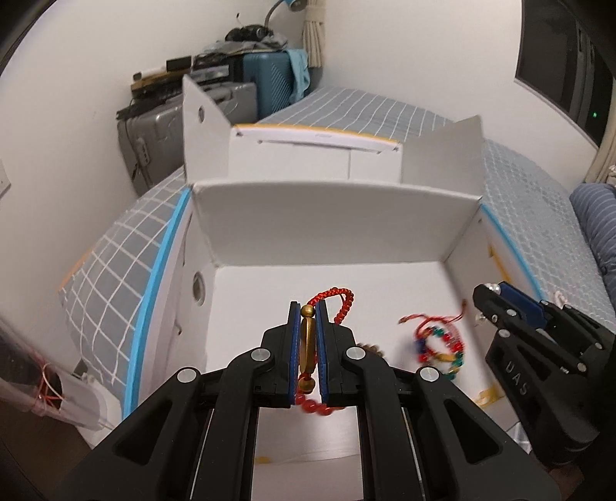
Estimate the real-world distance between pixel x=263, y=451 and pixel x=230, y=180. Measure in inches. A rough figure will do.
10

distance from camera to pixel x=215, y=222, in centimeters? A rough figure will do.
23

